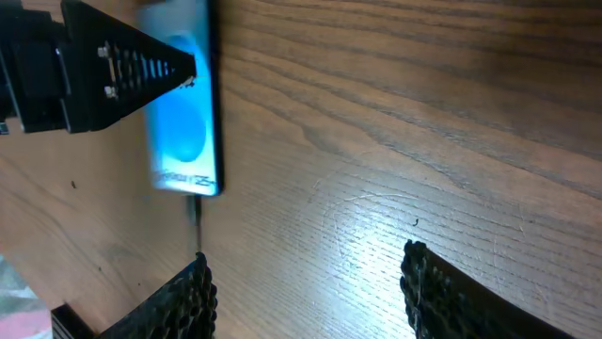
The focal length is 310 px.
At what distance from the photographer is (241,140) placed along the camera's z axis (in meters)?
0.23

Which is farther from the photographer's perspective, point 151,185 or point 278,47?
point 151,185

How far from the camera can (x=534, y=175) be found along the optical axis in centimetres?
14.1

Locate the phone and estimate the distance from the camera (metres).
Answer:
[183,127], 0.251 metres

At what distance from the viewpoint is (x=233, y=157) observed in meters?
0.24

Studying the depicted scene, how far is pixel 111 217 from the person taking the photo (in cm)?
37.0

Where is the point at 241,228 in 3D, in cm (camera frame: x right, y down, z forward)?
(-4.7, 5.0, 25.1)

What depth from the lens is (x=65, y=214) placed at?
0.45 m

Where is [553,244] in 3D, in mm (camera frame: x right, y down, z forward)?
(119, 36, 141)

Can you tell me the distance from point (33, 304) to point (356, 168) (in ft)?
3.56

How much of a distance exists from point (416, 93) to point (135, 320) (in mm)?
156

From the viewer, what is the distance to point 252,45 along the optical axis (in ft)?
0.70

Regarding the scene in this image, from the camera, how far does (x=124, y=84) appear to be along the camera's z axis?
0.18 m

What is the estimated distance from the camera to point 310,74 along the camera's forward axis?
0.637ft

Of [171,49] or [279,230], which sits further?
[279,230]

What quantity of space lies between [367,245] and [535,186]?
0.09m

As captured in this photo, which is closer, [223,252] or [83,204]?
[223,252]

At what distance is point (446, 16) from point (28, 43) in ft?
0.67
